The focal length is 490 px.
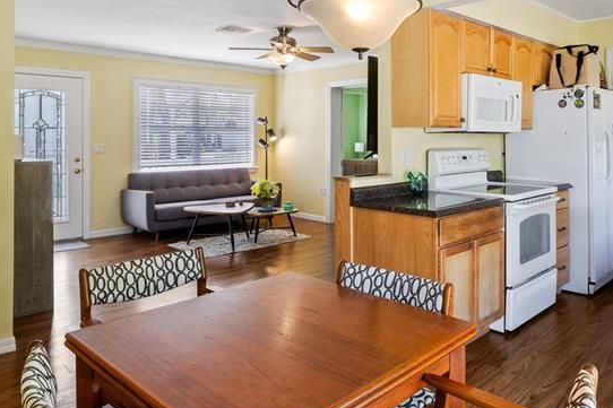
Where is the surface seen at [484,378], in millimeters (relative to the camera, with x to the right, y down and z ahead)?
(956, 906, 2609)

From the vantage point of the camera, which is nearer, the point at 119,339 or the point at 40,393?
the point at 40,393

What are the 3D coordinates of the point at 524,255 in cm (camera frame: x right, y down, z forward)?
(148, 34, 320)

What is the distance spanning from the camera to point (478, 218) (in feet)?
9.56

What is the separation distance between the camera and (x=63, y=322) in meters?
3.72

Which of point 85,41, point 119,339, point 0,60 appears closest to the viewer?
point 119,339

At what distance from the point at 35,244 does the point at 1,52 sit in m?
1.48

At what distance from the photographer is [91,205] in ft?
21.3

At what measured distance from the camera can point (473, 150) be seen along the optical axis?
3.79 meters

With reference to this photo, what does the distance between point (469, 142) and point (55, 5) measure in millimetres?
3714

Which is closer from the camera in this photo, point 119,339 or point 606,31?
point 119,339

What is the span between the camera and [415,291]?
1767 mm

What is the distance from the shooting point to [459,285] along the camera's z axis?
285cm

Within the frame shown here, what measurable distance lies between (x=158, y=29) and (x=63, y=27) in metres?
0.93

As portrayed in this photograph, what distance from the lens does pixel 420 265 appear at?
110 inches

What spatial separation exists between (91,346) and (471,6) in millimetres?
3072

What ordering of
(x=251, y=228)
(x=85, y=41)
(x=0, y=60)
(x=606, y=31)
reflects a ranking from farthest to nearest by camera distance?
1. (x=251, y=228)
2. (x=85, y=41)
3. (x=606, y=31)
4. (x=0, y=60)

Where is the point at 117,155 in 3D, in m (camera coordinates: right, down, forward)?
(-2.44, -0.68, 6.70)

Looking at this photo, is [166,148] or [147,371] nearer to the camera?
[147,371]

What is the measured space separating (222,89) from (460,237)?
18.0ft

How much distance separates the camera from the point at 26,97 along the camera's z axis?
19.7 feet

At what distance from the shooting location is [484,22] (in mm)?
3297

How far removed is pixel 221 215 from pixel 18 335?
9.14 ft
